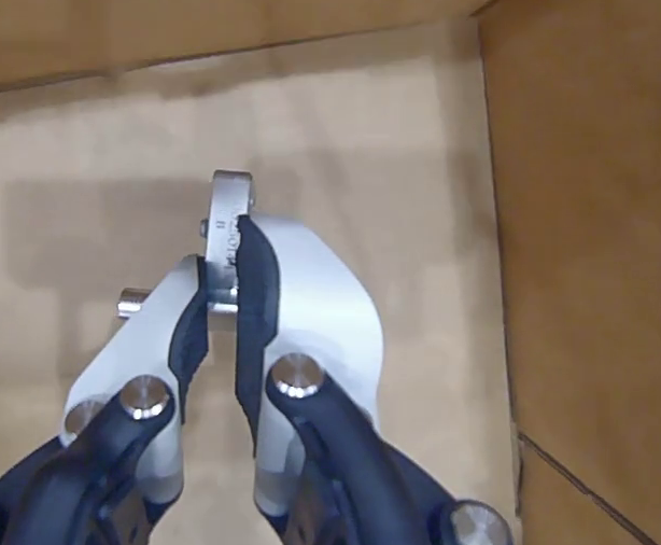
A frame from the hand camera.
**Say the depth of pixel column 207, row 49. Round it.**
Its depth is about 15 centimetres.

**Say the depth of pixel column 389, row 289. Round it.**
Its depth is about 18 centimetres.

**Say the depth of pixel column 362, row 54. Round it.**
Its depth is about 17 centimetres.

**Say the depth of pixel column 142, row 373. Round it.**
Its depth is about 9 centimetres.

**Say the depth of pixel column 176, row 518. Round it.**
Its depth is about 18 centimetres.

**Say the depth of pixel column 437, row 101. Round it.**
Its depth is about 17 centimetres.

